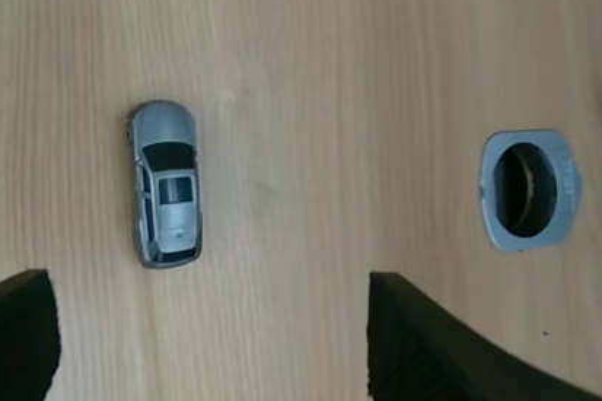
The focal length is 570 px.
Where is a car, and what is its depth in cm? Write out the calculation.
Location: (166, 228)
Edges: (160, 100), (170, 265)
Size in pixels = √((170 − 160)² + (265 − 100)²) = 165 px
Actual size ≈ 6.7 cm
Depth = focal length × actual size ÷ size in pixels = 570 × 6.7 ÷ 165 = 23.1 cm
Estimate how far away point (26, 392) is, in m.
0.102
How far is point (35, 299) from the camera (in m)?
0.107
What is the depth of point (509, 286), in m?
0.327
